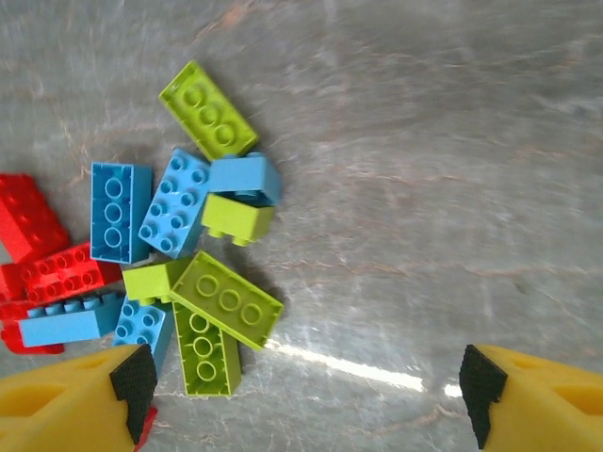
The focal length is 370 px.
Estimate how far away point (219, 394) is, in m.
0.233
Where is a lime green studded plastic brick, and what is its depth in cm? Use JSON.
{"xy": [210, 120], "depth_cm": 23.1}
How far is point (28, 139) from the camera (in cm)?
27.4
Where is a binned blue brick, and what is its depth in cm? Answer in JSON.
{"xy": [72, 320], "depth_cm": 24.2}
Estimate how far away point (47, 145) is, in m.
0.271
